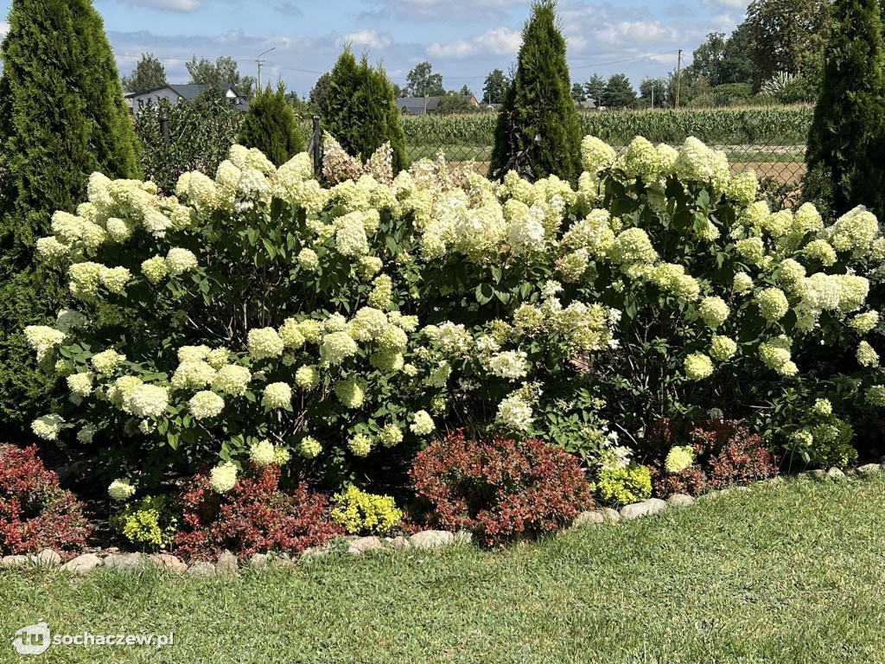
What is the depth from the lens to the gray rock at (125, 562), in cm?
348.4
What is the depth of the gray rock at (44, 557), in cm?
355.5
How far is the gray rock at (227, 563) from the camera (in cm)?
348.1
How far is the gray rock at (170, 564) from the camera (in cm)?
351.6
